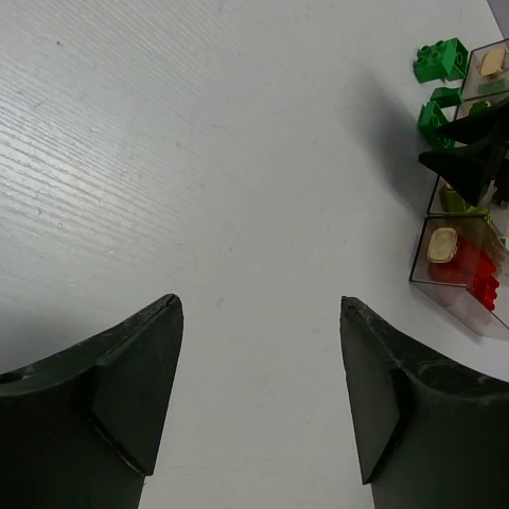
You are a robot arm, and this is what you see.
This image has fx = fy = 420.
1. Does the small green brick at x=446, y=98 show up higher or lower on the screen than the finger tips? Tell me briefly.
In the frame, the small green brick at x=446, y=98 appears higher than the finger tips.
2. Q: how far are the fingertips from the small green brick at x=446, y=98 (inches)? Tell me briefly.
Roughly 15.8 inches.
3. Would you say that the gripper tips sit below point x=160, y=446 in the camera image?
No.
